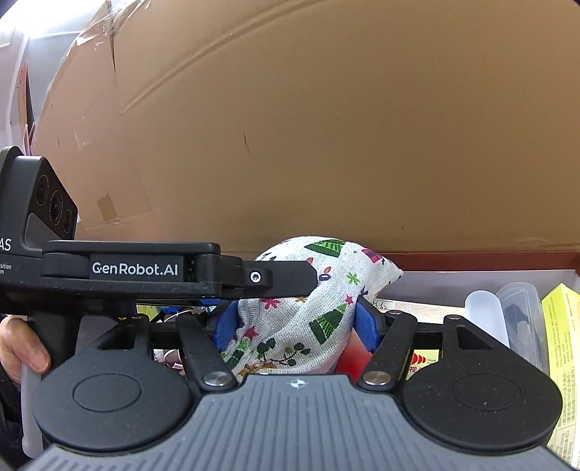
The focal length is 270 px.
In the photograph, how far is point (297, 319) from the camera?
0.388 ft

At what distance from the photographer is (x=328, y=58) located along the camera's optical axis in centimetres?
17.2

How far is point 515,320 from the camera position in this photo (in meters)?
0.13

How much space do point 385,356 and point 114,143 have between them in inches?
17.78

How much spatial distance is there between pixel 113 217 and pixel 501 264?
579 mm

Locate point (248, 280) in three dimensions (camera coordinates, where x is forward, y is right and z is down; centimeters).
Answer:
(10.1, -1.8, 1.7)

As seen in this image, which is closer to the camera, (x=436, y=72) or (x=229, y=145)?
(x=436, y=72)

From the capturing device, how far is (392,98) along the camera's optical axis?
0.17 m

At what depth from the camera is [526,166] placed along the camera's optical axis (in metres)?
0.14

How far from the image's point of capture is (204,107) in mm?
239

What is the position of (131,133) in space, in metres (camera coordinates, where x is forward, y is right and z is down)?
(0.309, -0.231, -0.142)

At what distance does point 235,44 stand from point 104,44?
11.51 inches

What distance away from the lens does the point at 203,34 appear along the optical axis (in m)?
0.20

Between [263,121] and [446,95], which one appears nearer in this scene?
[446,95]

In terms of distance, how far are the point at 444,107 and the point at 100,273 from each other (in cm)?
21.1

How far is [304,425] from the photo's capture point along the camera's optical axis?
4.3 cm

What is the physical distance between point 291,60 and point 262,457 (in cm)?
23.1

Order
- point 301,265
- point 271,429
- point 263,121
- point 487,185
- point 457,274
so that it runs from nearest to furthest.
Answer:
1. point 271,429
2. point 301,265
3. point 487,185
4. point 457,274
5. point 263,121

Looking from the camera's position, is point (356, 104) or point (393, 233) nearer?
point (356, 104)

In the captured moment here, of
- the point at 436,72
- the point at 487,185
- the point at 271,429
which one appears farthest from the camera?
the point at 487,185

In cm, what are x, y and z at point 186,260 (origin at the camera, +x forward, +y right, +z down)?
(8.1, -3.5, 0.8)

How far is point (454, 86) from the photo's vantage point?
0.469ft

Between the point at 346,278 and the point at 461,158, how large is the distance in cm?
12.7
